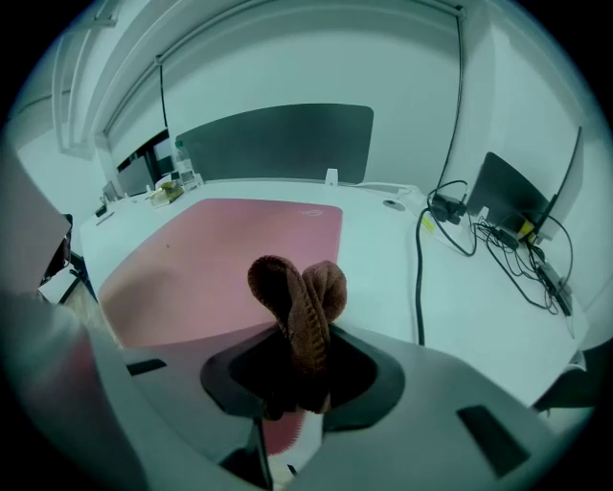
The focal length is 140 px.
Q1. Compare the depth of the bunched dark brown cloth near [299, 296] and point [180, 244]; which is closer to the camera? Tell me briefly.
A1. Looks like the bunched dark brown cloth near [299, 296].

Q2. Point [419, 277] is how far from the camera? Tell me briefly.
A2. Maybe 6.0 in.

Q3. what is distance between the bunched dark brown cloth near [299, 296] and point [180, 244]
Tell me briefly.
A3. Somewhere around 11.7 in.

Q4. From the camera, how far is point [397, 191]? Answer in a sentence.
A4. I'd estimate 16.4 in.

